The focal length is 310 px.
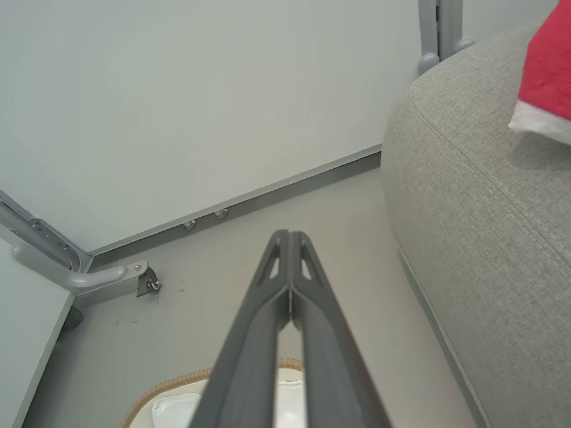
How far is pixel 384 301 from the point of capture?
0.53 meters

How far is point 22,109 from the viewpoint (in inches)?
21.86

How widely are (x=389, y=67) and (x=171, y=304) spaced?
68.5cm

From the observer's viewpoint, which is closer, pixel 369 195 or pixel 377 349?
pixel 377 349

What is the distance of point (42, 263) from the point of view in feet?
2.16

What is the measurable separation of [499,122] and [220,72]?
18.43 inches

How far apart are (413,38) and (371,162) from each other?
0.30 metres

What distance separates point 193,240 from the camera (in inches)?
32.66

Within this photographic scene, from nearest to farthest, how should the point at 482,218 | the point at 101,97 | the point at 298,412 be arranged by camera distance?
the point at 482,218, the point at 298,412, the point at 101,97

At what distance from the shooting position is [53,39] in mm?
483

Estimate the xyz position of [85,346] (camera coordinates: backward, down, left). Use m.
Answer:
(-0.710, 0.319, 0.479)

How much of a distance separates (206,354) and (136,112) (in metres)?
0.49

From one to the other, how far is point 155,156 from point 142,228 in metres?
0.23

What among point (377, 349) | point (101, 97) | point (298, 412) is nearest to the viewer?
point (298, 412)

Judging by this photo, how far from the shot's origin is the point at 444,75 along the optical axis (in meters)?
0.32

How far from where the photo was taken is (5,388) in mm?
529

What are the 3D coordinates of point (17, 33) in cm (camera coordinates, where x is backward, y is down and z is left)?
(-46.7, -29.7, 43.8)

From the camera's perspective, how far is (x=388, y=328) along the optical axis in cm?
49.5

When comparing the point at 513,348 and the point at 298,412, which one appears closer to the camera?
the point at 513,348

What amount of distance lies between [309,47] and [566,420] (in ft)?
1.89

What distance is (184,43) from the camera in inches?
20.39

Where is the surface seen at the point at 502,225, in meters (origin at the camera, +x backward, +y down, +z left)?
(-0.207, 0.008, -0.147)

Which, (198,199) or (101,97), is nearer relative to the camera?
(101,97)
